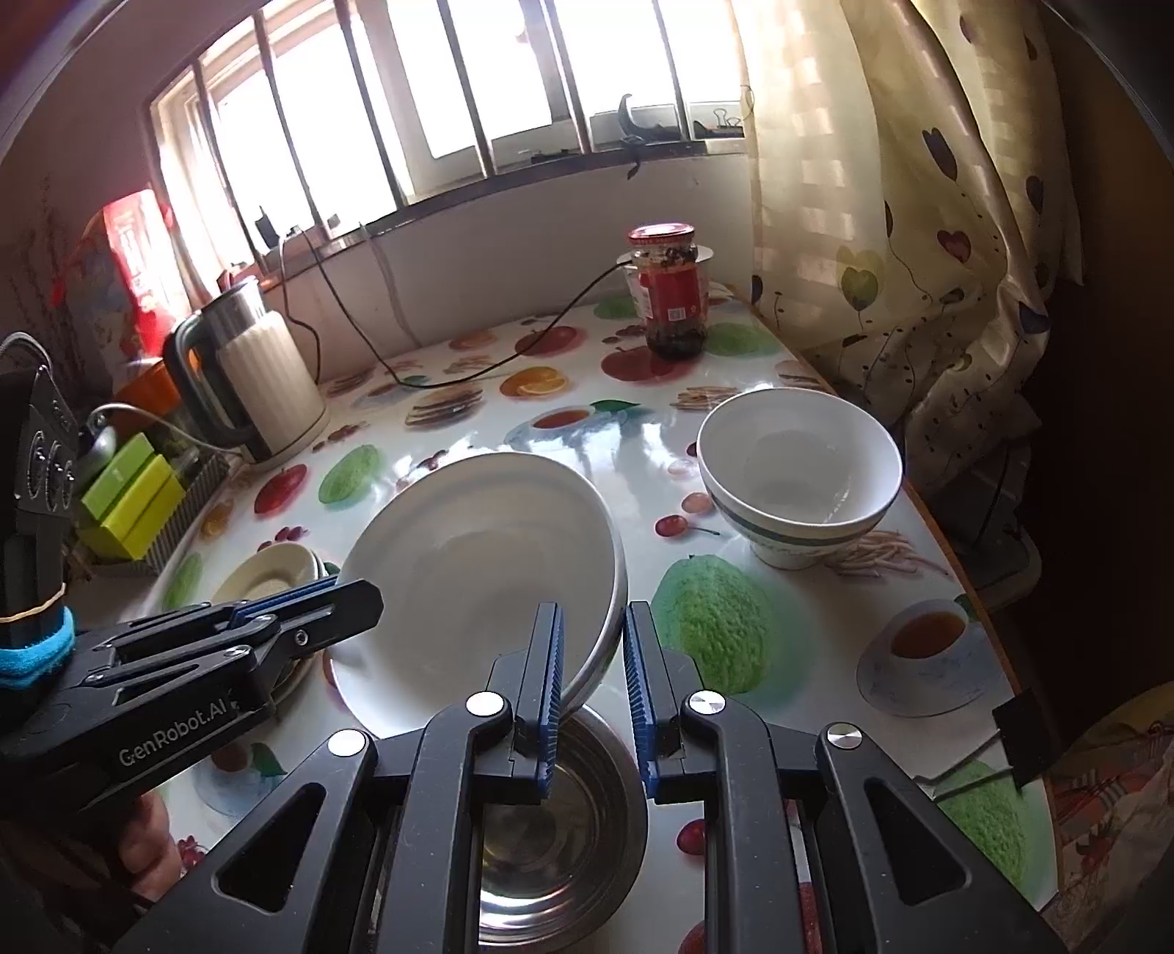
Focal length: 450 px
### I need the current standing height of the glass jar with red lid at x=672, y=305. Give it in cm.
13.3 centimeters.

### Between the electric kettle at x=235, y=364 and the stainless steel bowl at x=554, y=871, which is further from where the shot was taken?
The electric kettle.

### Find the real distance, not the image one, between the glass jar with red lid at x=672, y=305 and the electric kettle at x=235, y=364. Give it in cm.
50.6 centimeters.

